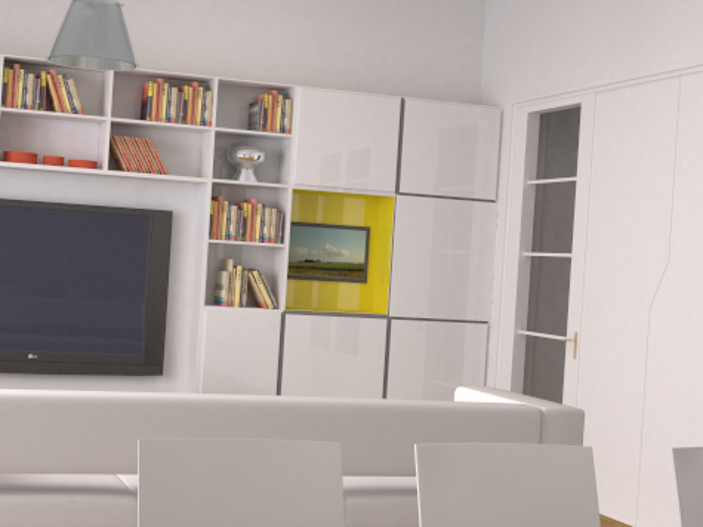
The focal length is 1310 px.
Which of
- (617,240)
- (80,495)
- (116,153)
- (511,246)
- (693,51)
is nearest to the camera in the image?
(80,495)

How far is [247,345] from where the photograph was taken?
845 cm

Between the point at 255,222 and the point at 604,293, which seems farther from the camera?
the point at 255,222

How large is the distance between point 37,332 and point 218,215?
136 cm

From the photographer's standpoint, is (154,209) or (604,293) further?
(154,209)

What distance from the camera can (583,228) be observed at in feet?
25.9

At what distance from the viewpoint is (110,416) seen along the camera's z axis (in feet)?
14.2

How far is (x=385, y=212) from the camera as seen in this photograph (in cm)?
894

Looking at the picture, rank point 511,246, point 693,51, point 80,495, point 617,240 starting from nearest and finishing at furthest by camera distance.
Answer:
point 80,495 → point 693,51 → point 617,240 → point 511,246

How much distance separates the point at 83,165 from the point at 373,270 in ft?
7.04

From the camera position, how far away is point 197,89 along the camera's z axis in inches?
331

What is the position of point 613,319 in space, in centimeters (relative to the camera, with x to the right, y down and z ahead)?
(150, 32, 755)

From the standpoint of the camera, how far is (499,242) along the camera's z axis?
8973 millimetres

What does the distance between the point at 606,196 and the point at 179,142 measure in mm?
2777

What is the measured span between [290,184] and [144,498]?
5.80 metres

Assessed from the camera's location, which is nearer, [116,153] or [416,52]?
[116,153]

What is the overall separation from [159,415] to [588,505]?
5.60 ft

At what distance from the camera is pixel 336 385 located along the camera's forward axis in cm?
866

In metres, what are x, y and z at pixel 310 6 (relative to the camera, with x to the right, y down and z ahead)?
(-0.28, -1.75, 8.95)

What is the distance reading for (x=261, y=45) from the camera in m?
8.84

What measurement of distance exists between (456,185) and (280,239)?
4.22 feet

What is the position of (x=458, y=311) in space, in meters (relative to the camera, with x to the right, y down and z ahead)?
(0.72, 0.33, 8.95)

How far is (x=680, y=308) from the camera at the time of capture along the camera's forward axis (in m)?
6.94
